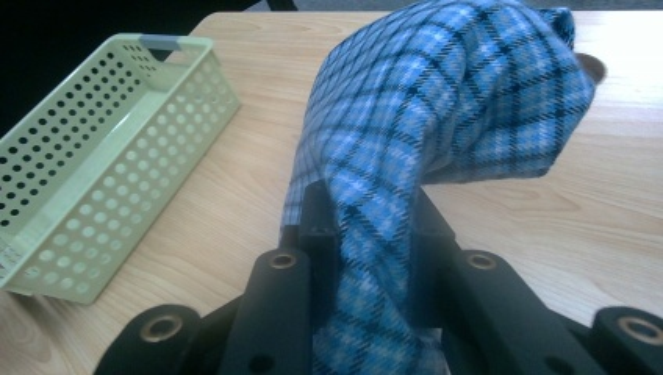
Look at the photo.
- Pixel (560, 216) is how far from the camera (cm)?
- 23.5 centimeters
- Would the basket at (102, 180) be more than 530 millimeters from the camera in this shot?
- no
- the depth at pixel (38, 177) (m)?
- 0.420 meters
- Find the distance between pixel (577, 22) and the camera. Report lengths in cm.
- 32.4 centimeters
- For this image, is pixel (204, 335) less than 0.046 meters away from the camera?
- no
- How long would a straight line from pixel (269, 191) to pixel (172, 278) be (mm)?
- 119 millimeters
